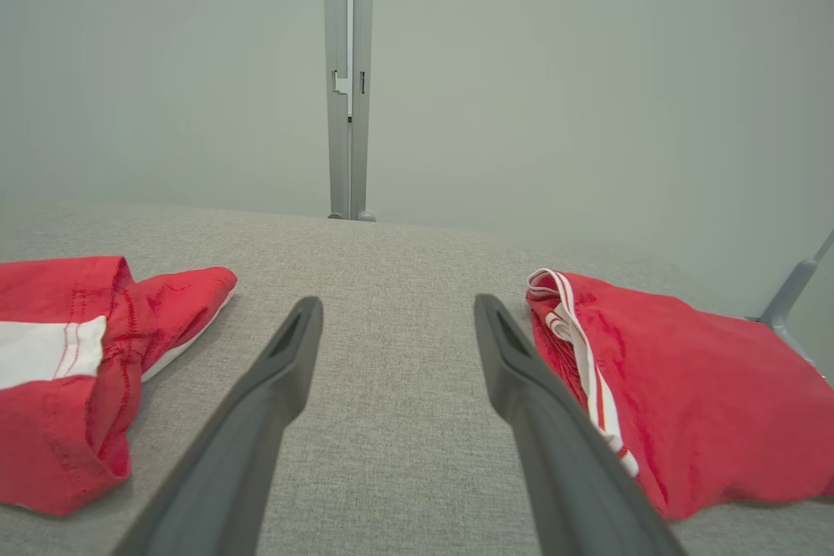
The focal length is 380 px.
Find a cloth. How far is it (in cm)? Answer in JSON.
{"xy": [32, 340], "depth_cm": 17.5}
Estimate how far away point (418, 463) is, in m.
0.199
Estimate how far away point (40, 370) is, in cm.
16.7
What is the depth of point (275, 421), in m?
0.076
